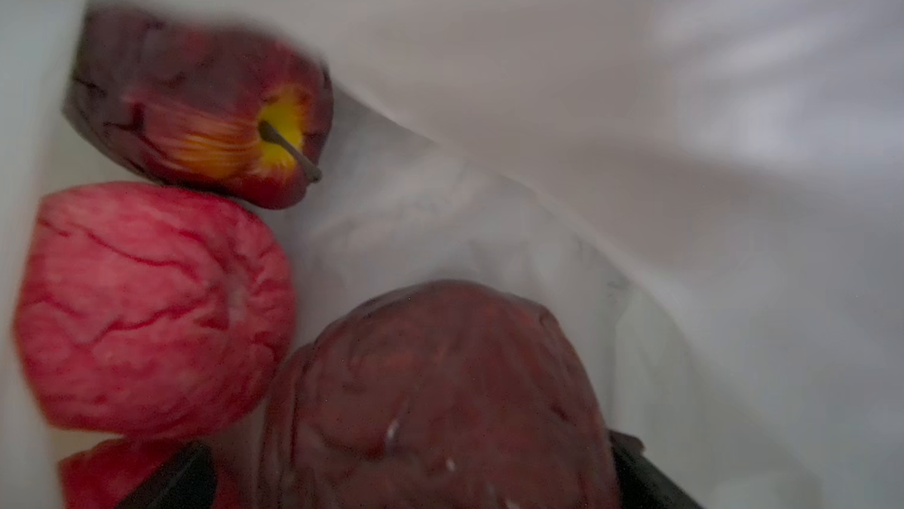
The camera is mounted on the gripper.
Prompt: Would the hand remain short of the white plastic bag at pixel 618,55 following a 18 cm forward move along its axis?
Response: No.

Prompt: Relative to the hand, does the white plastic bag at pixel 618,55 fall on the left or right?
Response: Right.

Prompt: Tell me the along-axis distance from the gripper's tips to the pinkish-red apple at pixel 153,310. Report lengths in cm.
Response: 1.2 cm.

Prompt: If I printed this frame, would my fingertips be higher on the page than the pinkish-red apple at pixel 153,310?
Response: No.

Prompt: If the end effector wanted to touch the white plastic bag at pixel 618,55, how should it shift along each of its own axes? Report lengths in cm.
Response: 6.9 cm right, 7.8 cm up, 7.3 cm forward.

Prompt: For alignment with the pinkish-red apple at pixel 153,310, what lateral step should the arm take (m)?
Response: 0.056 m left.

